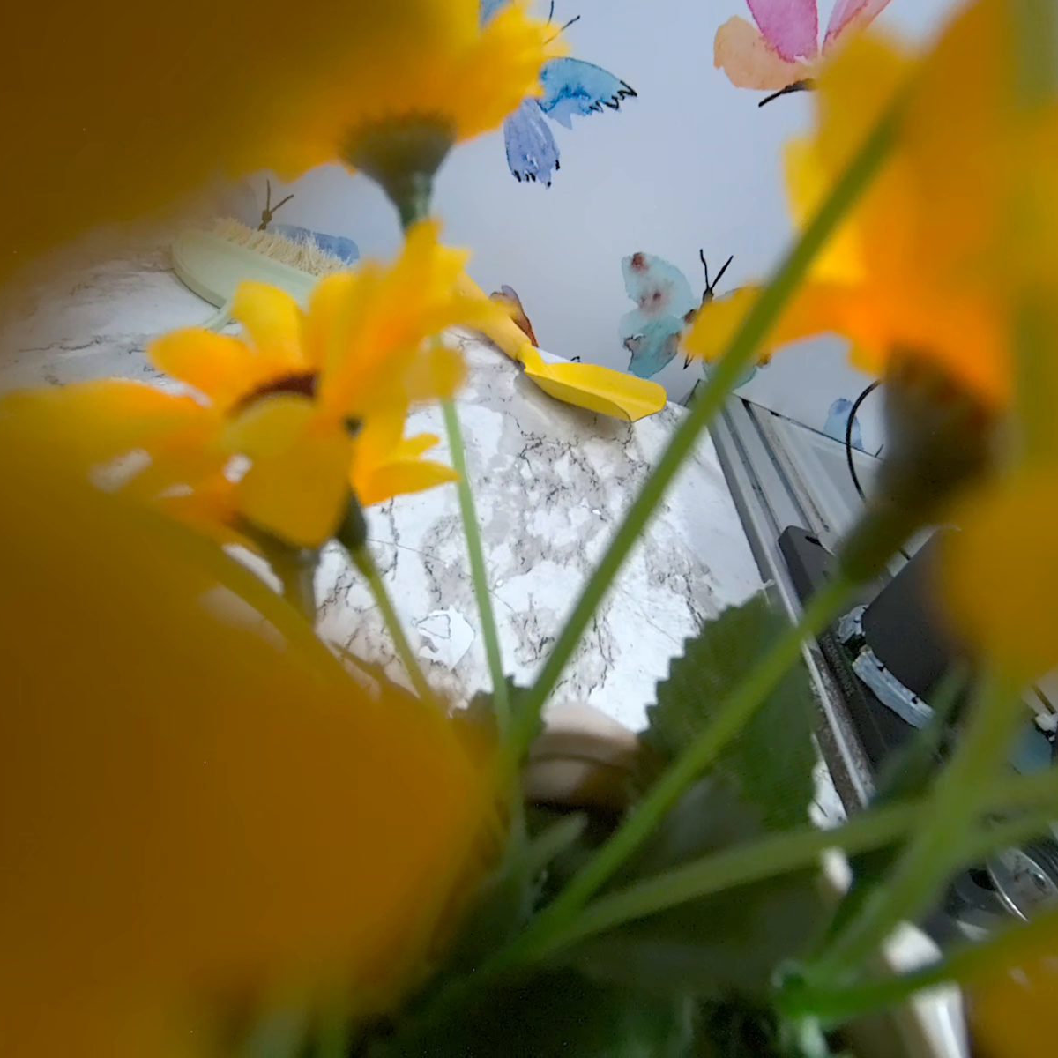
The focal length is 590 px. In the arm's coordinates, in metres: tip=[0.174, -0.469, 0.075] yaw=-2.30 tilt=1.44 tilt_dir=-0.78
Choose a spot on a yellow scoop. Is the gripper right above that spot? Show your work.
Yellow scoop: at (624, 394)
Where the gripper would land: (536, 874)
Offset right in the picture ≈ 0.073 m
Offset up in the picture ≈ 0.311 m
Picture right, in the arm's axes = (cos(yaw), sin(yaw)) = (cos(-2.30), sin(-2.30)) = (-0.666, -0.746)
Picture up, in the arm's axes = (-sin(yaw), cos(yaw)) = (0.746, -0.666)
Move = offset right × picture right + offset up × picture up = 0.073 × (-0.666, -0.746) + 0.311 × (0.746, -0.666) = (0.183, -0.262) m
Goal = tip + move = (0.174, -0.469) + (0.183, -0.262) = (0.357, -0.731) m
Distance to move = √(0.183² + (-0.262)²) = 0.320 m
Lined up (within 0.02 m)? 0.320 ≥ 0.02, so no
